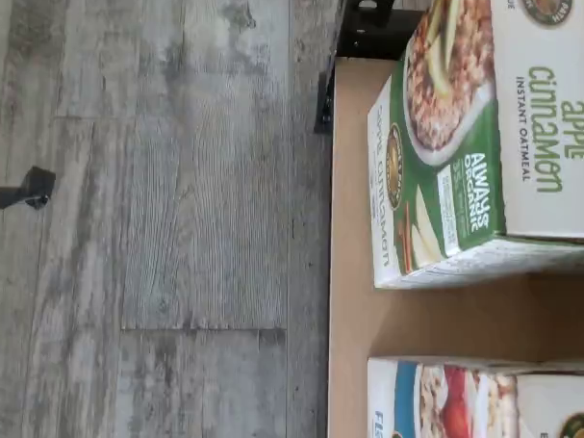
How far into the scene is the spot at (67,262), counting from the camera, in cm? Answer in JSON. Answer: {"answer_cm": 47.6}
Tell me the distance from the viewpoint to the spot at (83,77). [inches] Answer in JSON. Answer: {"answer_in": 20.1}
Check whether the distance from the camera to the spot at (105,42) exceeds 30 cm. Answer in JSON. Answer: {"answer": true}
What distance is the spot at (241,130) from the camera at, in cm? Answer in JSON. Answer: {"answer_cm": 50.5}
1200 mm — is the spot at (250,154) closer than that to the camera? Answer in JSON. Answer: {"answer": true}
